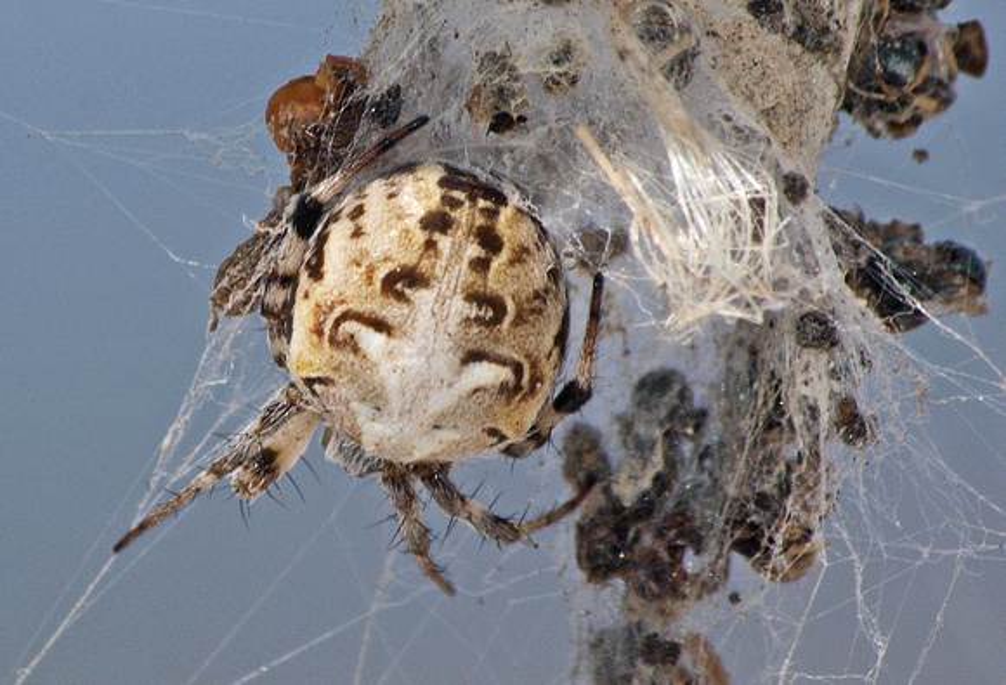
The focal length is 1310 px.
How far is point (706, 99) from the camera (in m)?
0.032
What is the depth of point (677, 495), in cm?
3.5
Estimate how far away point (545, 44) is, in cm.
3.2
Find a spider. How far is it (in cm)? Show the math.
Location: (405, 342)
Edges: (120, 550), (505, 193)
Apparent span = sqrt((505 - 120)**2 + (550 - 193)**2) = 525 px
True span ~ 1.1 cm
Depth = focal length * true span / apparent span = 1310 * 1.1 / 525 = 2.7 cm
